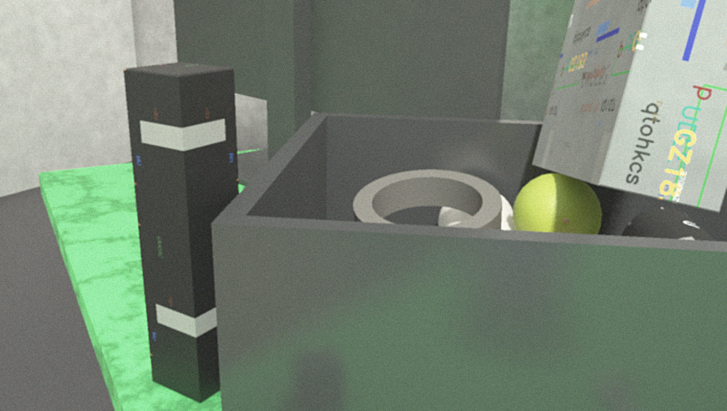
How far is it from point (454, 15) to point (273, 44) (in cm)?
25.2

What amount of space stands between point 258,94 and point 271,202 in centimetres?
50.3

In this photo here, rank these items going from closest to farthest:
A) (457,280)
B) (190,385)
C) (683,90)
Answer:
(457,280) < (683,90) < (190,385)

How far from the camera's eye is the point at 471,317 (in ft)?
1.09

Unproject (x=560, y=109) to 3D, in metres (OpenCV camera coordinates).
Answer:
(0.147, -0.072, 0.497)

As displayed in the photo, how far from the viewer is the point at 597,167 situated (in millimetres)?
372

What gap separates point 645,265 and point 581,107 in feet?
0.50

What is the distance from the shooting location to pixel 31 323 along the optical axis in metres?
2.21

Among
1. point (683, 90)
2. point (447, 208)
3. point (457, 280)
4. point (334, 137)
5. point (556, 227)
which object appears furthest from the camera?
point (334, 137)

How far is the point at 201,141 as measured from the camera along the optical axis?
1.144 ft

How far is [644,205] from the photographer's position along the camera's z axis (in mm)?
596

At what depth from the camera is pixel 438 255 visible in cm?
32.4

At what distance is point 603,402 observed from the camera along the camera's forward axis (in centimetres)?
34.0

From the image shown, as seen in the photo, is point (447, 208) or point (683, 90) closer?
point (683, 90)

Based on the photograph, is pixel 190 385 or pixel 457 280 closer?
pixel 457 280

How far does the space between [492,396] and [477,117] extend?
1.104 ft

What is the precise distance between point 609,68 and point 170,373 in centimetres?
31.6

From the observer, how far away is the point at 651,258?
1.029 ft

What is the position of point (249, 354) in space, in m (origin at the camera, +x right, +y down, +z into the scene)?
(-0.060, 0.079, 0.353)

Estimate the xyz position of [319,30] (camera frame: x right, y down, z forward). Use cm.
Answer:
(-5.0, -20.0, 76.2)

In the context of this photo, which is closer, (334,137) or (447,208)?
(447,208)

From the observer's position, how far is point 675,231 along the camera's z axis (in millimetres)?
495

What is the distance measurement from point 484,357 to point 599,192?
0.31 m
